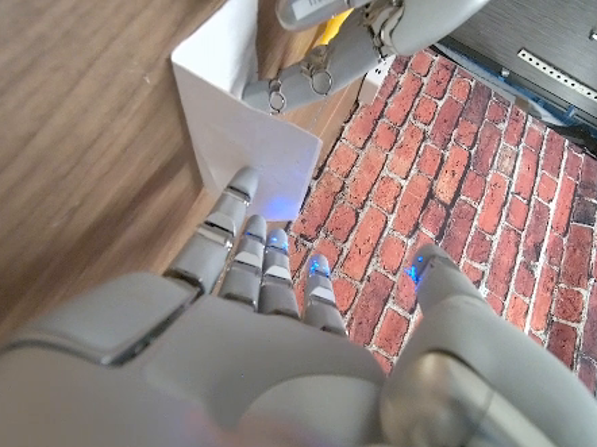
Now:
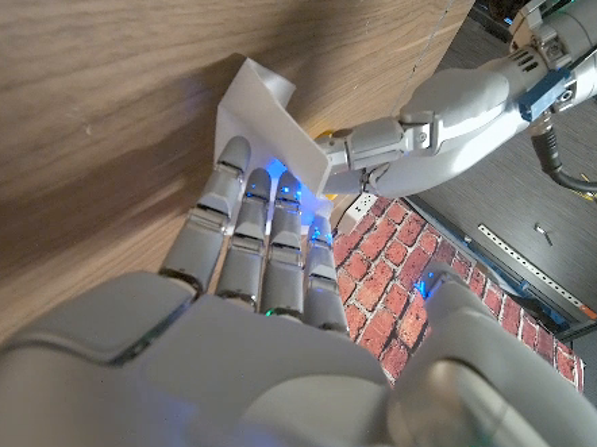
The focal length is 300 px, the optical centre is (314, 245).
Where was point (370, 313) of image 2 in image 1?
[405, 180]
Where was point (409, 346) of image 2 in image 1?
[447, 203]
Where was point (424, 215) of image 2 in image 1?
[453, 56]
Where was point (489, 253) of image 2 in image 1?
[530, 83]
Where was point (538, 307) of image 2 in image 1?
[586, 133]
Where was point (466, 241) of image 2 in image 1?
[503, 75]
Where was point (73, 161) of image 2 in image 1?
[148, 109]
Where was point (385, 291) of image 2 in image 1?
[417, 154]
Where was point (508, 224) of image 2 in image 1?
[555, 41]
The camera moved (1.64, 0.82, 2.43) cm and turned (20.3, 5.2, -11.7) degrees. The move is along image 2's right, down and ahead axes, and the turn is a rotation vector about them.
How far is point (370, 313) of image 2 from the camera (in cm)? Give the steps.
Match in image 1: (405, 180)
Lens distortion: small
With the camera's turn undone = (405, 180) rotated by (-20.3, -5.2, 11.7) degrees = (376, 304)
Shift in y = 304 − 313 = -9 px, too small to triangulate
Depth by eye ≈ 77.8 cm
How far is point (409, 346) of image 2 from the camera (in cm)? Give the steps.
Match in image 1: (447, 203)
Lens distortion: small, but non-square pixels can throw off triangulation
Depth by eye ≈ 76.6 cm
